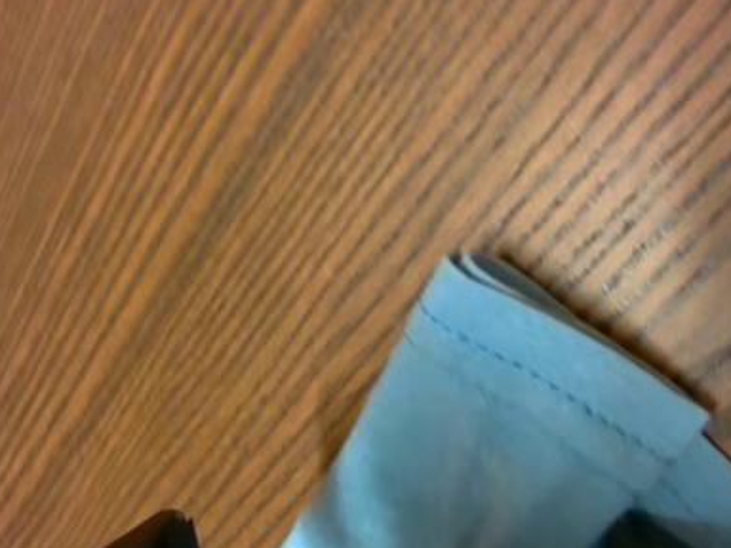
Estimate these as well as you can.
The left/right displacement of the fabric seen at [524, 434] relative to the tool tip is 2 cm right.
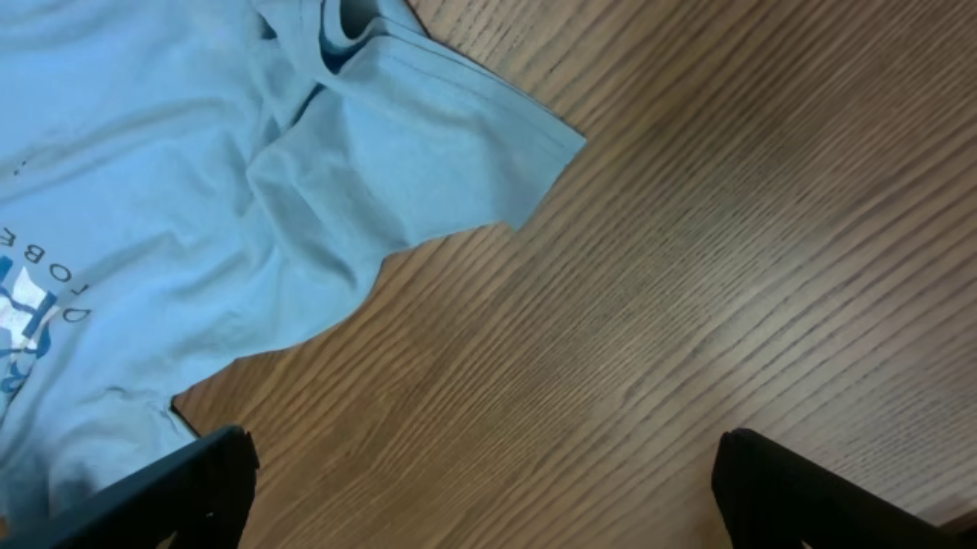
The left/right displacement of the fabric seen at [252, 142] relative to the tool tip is 12 cm left.
